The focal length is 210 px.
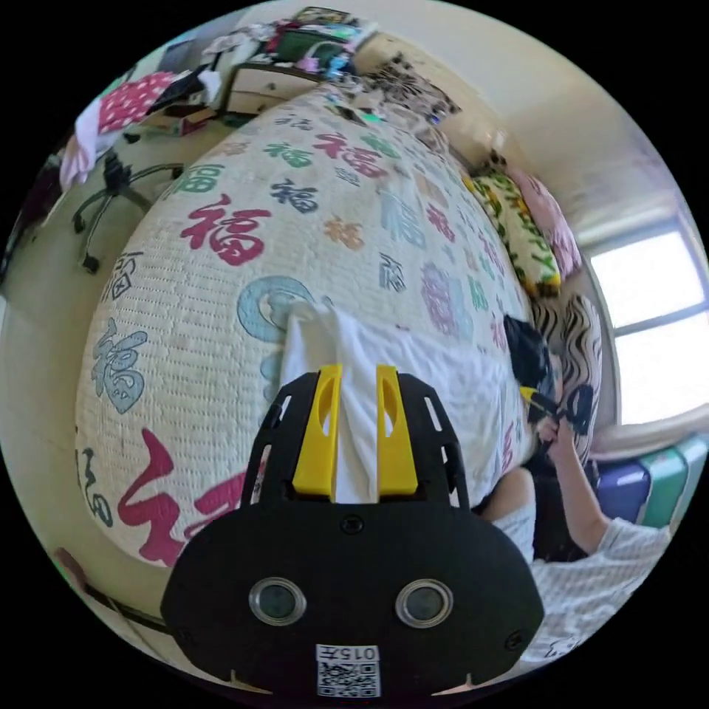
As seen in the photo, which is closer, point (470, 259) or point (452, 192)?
point (470, 259)

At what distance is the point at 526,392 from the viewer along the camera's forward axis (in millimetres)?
545

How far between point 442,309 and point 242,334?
33.0 cm

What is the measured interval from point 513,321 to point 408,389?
674 mm

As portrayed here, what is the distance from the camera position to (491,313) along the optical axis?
19.14 inches

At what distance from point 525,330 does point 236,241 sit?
0.783 meters

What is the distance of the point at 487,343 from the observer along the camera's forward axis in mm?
442

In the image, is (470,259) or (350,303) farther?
(470,259)

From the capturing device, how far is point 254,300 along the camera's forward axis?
188 millimetres

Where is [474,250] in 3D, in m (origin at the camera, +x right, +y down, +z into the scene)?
(0.367, -0.346, 0.527)

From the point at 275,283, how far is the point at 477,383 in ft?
1.314

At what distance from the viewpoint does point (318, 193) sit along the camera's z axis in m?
0.258

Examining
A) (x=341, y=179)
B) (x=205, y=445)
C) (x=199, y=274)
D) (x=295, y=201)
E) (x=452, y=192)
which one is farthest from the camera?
(x=452, y=192)

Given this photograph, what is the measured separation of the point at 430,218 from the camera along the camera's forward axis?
0.420 meters

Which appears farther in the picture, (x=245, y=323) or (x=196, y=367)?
(x=245, y=323)

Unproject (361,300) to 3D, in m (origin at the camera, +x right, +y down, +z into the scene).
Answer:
(0.007, -0.080, 0.263)

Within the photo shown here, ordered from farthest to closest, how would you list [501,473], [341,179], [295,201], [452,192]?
[452,192] → [501,473] → [341,179] → [295,201]

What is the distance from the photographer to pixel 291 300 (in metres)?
0.210

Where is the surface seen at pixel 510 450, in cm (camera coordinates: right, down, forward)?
(44.7, 25.7, 46.8)

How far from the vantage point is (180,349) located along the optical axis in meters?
0.141

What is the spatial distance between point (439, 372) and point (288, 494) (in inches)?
12.27

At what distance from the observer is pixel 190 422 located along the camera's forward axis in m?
0.135

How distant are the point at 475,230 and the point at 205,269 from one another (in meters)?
0.832
